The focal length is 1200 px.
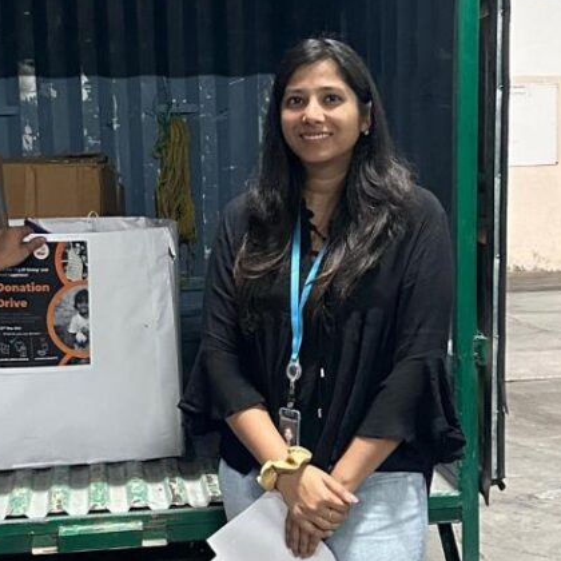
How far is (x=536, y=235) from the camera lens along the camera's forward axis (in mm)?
14049

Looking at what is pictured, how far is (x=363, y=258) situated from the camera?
6.86 ft

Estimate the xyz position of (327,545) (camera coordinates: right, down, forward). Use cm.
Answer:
(9, 47, 213)

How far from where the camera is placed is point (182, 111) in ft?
13.6

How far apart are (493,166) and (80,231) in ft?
3.18

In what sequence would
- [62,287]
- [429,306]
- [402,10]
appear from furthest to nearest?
[402,10]
[62,287]
[429,306]

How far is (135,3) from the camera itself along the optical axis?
13.5 feet

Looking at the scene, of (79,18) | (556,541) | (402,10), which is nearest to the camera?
(402,10)

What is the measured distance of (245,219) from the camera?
2230 millimetres

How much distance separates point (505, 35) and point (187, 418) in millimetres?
994

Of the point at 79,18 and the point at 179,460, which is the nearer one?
the point at 179,460

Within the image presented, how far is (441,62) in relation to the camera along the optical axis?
9.25ft

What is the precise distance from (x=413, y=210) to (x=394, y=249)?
0.09m

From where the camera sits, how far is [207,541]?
2.46m

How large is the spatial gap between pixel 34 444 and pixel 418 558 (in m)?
0.94

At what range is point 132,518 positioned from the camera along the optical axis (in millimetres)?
2477

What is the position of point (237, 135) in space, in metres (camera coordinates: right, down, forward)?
(-0.15, -0.50, 4.14)

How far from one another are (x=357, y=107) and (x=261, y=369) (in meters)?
0.51

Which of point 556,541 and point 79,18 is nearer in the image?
point 79,18

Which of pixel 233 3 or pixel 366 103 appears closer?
pixel 366 103

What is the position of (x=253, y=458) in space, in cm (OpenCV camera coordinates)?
(-5, 33, 219)

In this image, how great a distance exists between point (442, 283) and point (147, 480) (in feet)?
3.11

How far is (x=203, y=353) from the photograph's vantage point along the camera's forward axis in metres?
2.21
